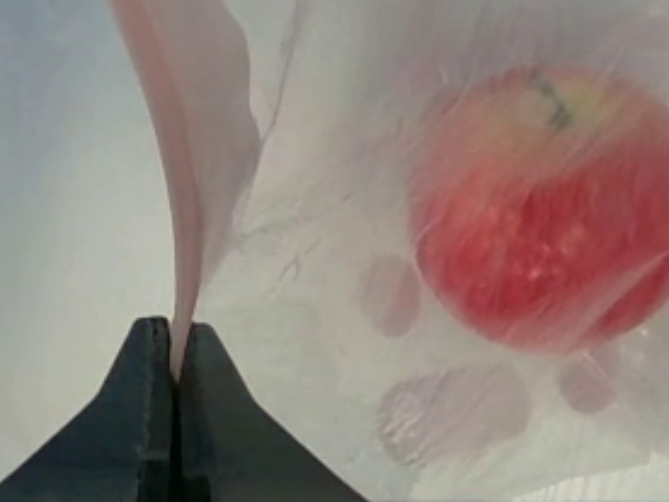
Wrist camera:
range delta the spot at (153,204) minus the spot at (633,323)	51 millimetres.
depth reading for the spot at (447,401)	352 millimetres.
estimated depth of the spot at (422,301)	345 millimetres.
